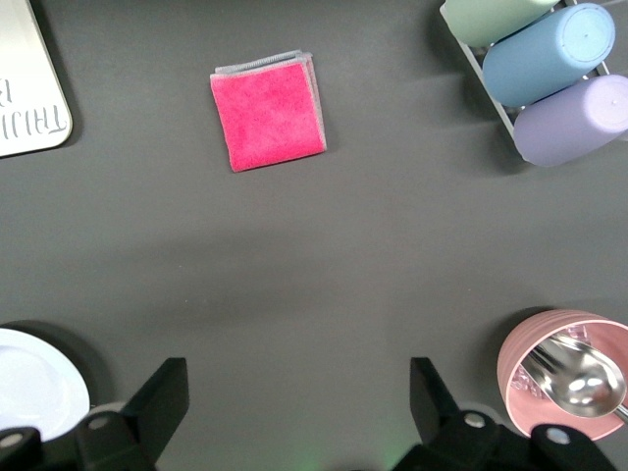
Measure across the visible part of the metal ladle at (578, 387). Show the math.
Actual span ≈ 9.4 cm
Edges: (560, 406), (608, 358)
Apparent span = √((608 - 560)² + (406 - 358)²) = 68 px
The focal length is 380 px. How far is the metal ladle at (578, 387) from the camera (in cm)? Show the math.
Depth = focal length × actual span / apparent span = 380 × 9.4 / 68 = 52.5 cm
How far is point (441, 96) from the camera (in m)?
0.473
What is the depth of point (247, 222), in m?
0.512
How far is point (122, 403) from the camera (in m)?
0.589
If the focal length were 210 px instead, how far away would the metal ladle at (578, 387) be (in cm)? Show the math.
Depth = focal length × actual span / apparent span = 210 × 9.4 / 68 = 29.0 cm
